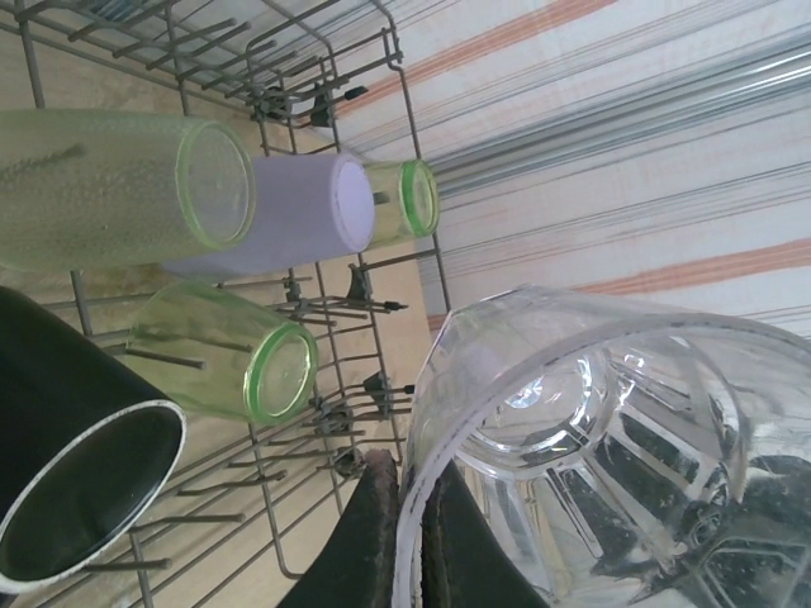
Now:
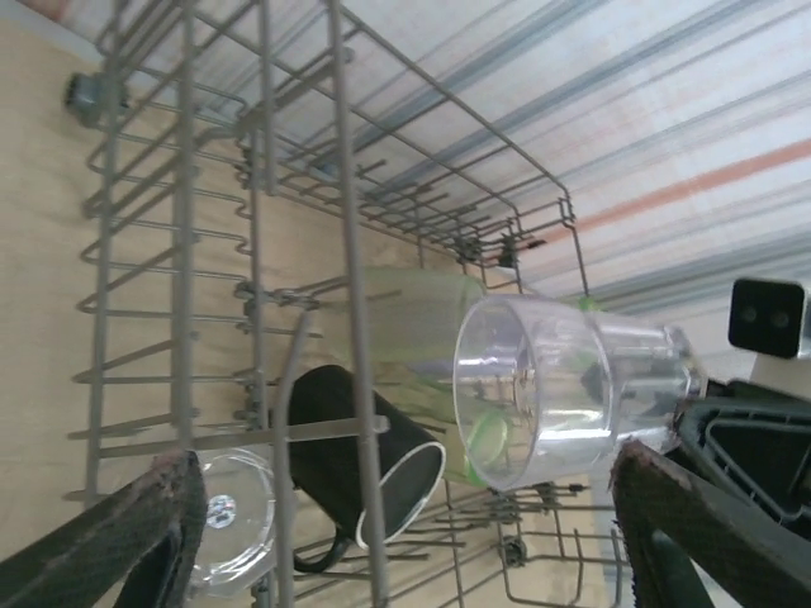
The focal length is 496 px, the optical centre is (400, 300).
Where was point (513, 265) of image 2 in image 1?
[330, 123]
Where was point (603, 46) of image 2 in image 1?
out of view
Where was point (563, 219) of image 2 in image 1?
[388, 59]
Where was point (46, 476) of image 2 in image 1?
out of view
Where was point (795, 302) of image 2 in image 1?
moved
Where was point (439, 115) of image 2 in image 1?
out of view
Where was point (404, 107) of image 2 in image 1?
out of view
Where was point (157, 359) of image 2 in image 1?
out of view
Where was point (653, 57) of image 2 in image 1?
out of view
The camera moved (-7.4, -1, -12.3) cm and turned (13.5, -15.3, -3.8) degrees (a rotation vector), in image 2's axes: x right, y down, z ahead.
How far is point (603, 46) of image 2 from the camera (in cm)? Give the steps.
Match in image 1: out of view, so can't triangulate
Estimated depth ≈ 41.1 cm
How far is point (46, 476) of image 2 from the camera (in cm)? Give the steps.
Match in image 1: out of view, so can't triangulate
Estimated depth ≈ 26.8 cm
